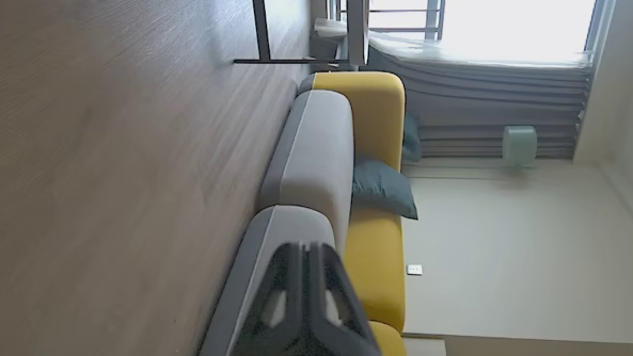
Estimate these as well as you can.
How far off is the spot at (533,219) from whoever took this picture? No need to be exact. 3.2 meters
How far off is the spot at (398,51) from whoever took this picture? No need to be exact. 3.6 meters
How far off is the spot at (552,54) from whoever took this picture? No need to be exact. 3.5 meters
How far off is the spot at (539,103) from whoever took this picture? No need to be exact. 3.6 meters
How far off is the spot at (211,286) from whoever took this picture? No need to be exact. 1.6 meters
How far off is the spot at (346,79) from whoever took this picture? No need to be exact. 2.9 meters
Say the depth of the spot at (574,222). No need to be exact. 3.1 meters
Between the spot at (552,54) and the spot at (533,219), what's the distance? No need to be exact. 1.2 meters
